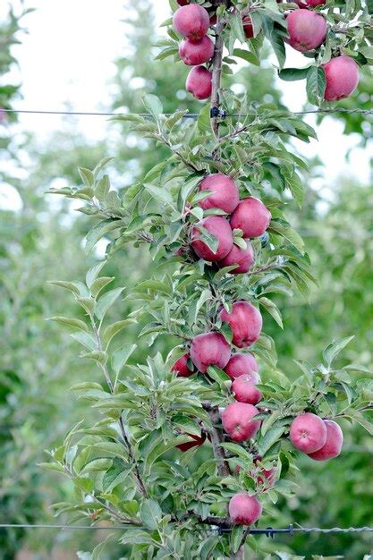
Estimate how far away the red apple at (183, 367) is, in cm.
343.3
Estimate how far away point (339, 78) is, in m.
3.370
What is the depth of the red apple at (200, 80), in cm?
346.5
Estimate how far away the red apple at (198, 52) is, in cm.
340.7
